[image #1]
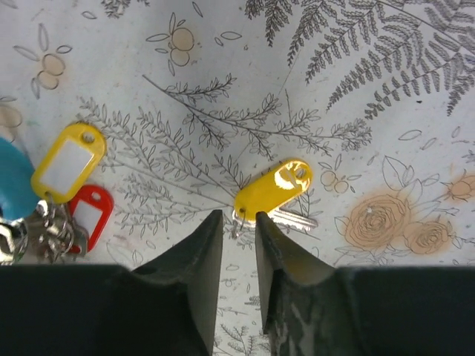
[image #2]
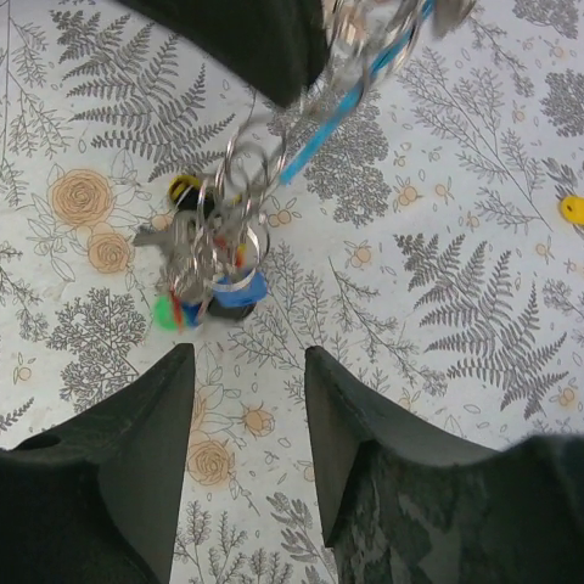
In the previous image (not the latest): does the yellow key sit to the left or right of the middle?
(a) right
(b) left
b
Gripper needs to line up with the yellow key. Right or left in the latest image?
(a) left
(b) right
b
